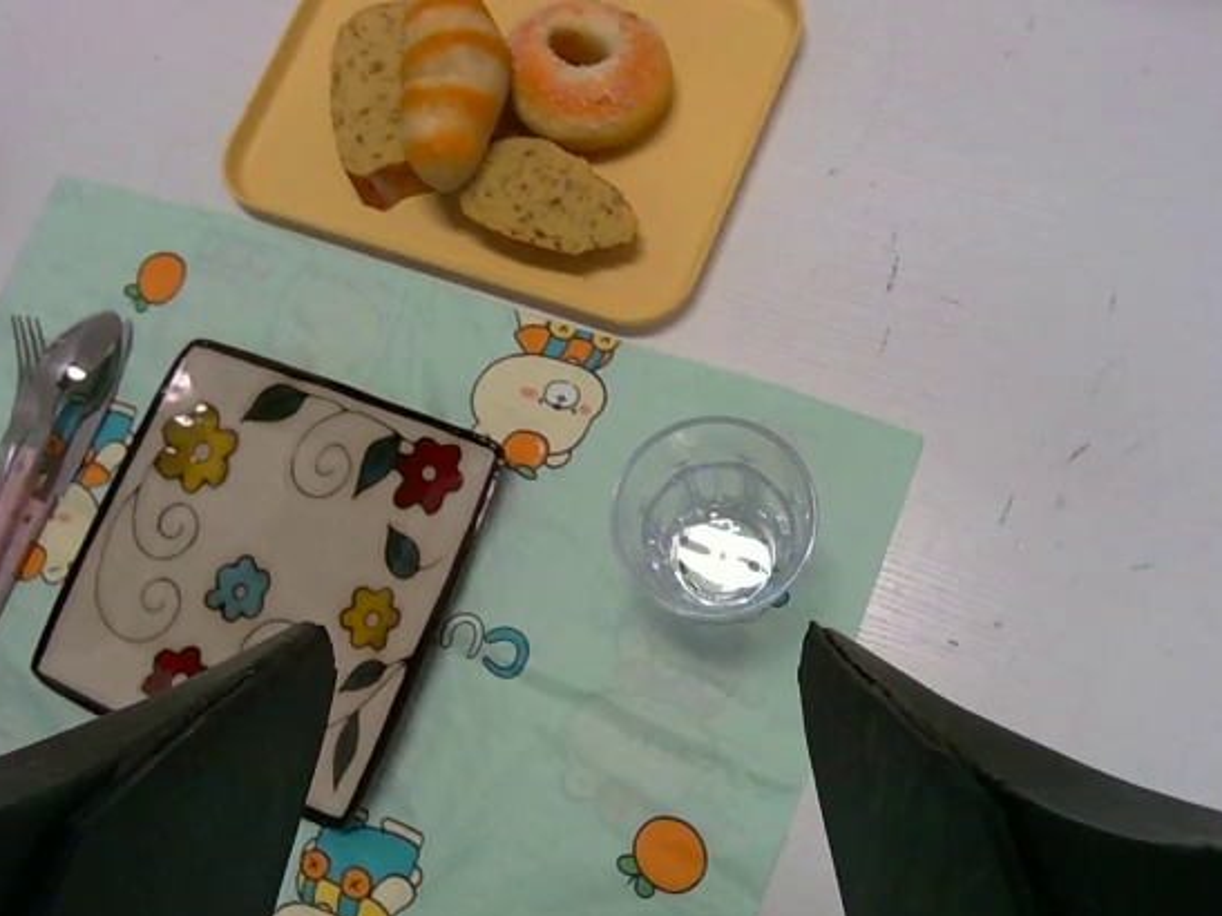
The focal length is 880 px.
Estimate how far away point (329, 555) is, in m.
0.466
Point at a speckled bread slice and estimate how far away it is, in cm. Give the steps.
Position in the image: (535, 191)
Edges: (481, 167), (629, 241)
Size in pixels = sqrt((629 - 481)^2 + (241 - 167)^2) = 165 px
Actual size: about 9.2 cm
Distance = focal length * actual size / size in pixels = 880 * 9.2 / 165 = 49.1 cm
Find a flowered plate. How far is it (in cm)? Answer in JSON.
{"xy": [280, 497], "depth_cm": 47.9}
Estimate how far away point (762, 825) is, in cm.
40.7
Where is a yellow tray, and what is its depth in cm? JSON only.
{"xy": [731, 45], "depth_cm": 48.9}
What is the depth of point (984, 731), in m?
0.099
